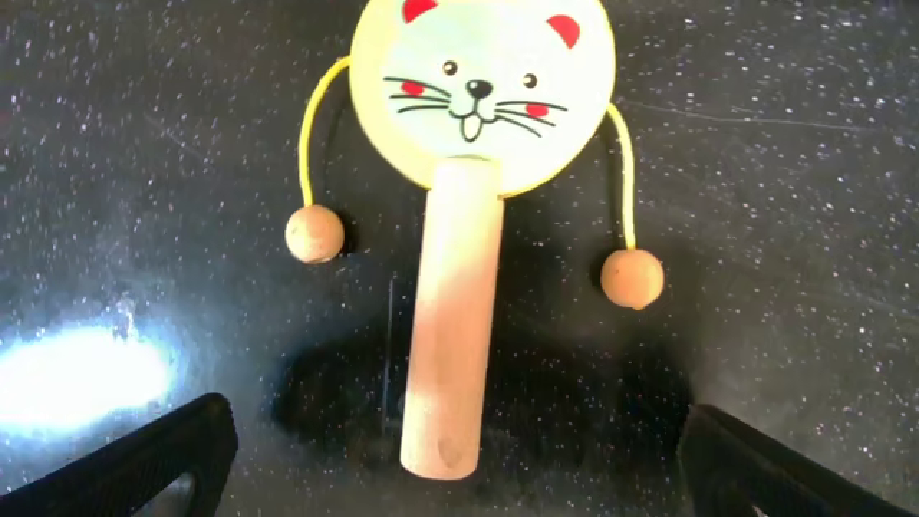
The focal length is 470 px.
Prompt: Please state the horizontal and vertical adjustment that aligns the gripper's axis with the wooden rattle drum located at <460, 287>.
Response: 0.0 centimeters to the right / 2.8 centimeters up

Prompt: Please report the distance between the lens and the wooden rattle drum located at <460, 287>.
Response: 8.8 centimeters

